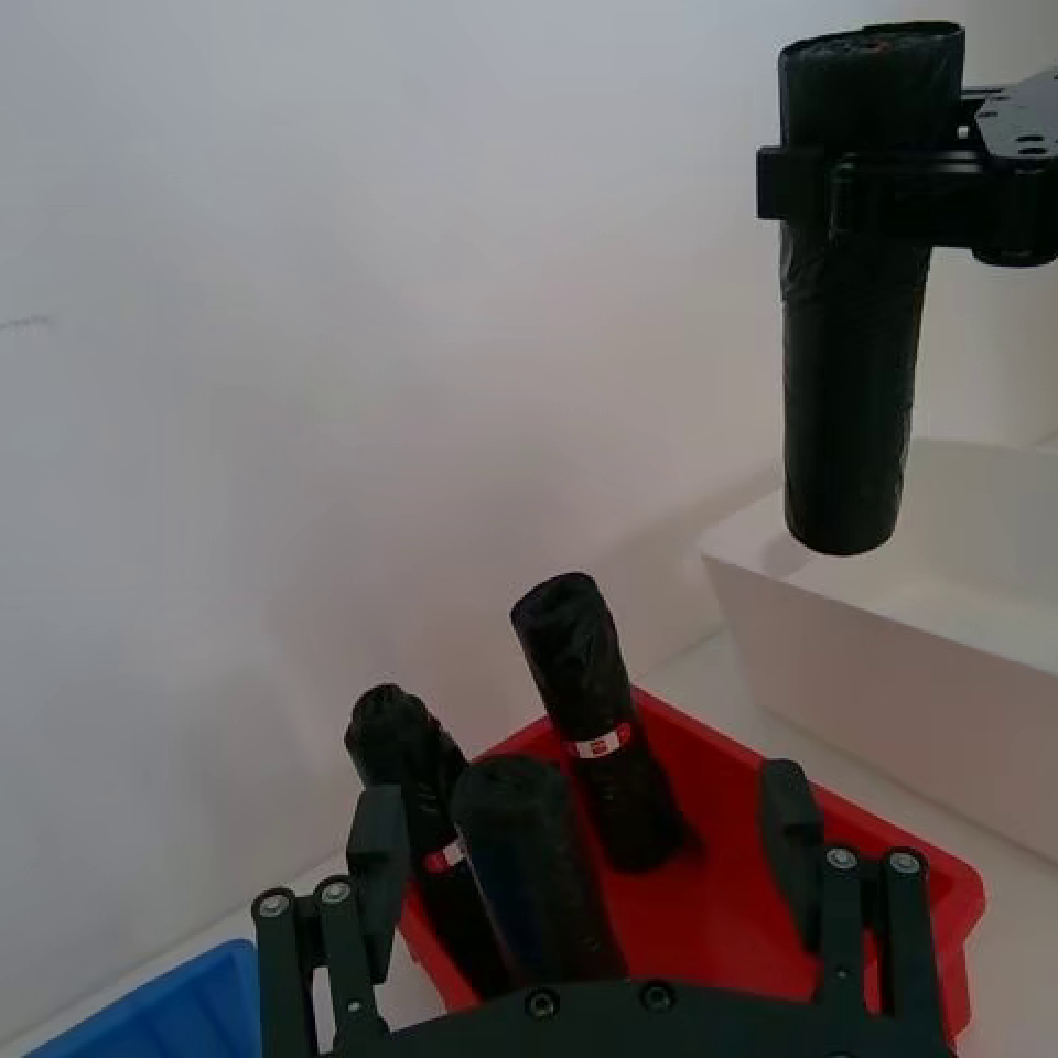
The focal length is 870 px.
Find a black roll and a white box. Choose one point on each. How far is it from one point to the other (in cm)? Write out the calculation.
Black roll: pixel (565, 627), depth ≈ 39.4 cm
White box: pixel (975, 655), depth ≈ 36.2 cm
Gap in the image plane ≈ 17.2 cm
Depth gap = 39.4 - 36.2 = 3.2 cm
Distance = √(gap in the image plane² + depth gap²) = √(17.2² + 3.2²) = 17.5 cm
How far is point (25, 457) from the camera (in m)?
0.426
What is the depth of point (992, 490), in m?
0.553
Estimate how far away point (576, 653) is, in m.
0.393
